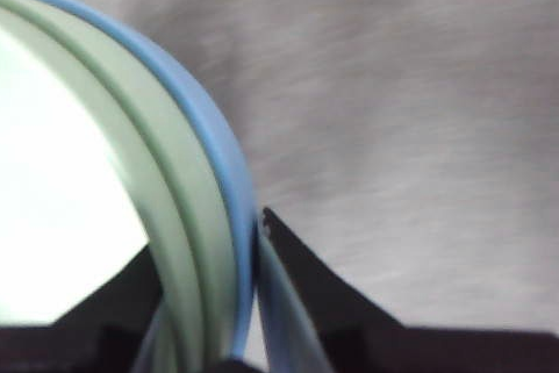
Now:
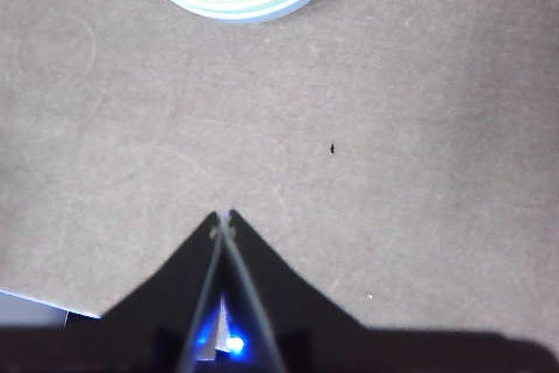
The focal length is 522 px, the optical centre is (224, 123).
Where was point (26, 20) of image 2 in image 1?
out of view
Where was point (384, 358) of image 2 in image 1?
on the gripper
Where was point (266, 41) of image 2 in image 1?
hidden
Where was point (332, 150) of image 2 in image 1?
out of view
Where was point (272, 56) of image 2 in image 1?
hidden
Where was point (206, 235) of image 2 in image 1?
on the gripper
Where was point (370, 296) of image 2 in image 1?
out of view
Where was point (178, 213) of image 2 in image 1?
out of view
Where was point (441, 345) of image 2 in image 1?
on the gripper
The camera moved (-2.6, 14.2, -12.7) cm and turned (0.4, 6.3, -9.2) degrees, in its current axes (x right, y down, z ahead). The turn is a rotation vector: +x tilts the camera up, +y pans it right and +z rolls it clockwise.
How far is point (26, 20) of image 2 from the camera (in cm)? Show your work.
Same point in image 1: out of view, so can't triangulate
Estimated depth ≈ 38.7 cm
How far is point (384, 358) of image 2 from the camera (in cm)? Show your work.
Same point in image 1: it moves with the camera, so can't triangulate
Estimated depth ≈ 5.5 cm
